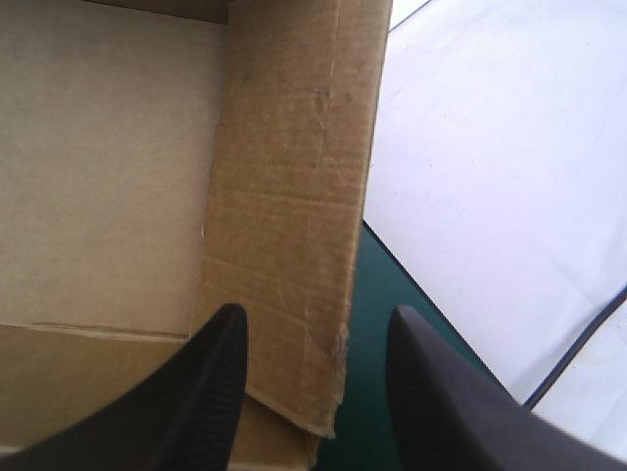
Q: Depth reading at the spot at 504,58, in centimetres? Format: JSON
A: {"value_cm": 30.4}
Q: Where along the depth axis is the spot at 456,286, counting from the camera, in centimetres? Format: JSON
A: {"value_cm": 29.9}
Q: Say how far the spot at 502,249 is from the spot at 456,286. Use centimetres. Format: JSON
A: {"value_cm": 3.7}
